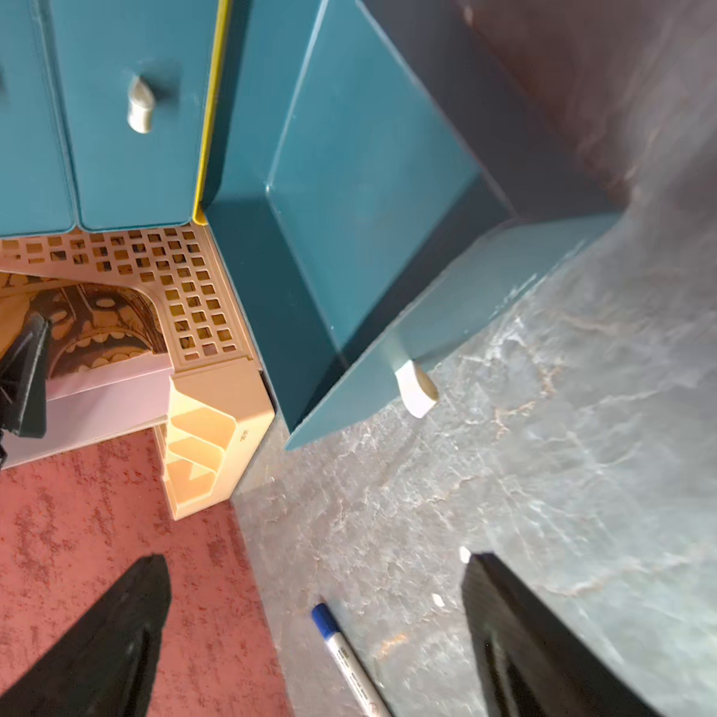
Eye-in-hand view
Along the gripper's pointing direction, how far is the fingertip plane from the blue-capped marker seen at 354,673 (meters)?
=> The blue-capped marker seen at 354,673: 0.133 meters.
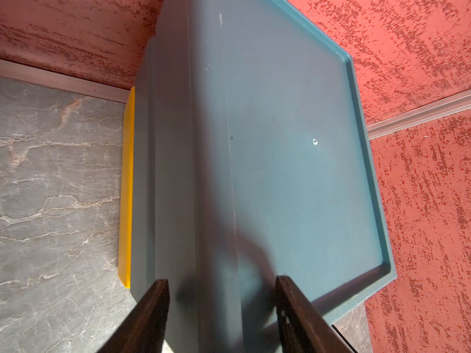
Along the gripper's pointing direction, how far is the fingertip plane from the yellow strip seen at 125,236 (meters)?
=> The yellow strip seen at 125,236: 0.102 meters.
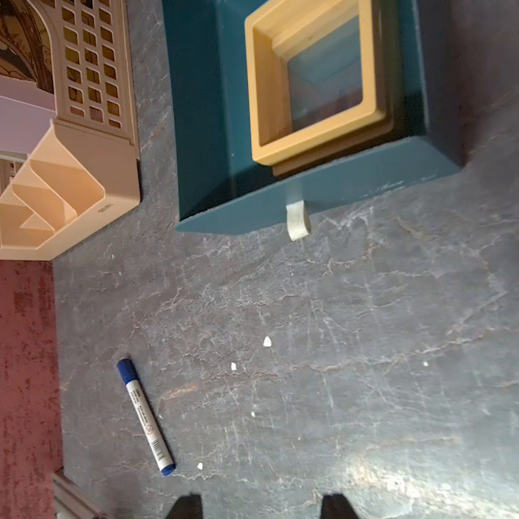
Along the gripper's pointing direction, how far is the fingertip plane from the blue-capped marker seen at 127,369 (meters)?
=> The blue-capped marker seen at 127,369: 0.311 meters.
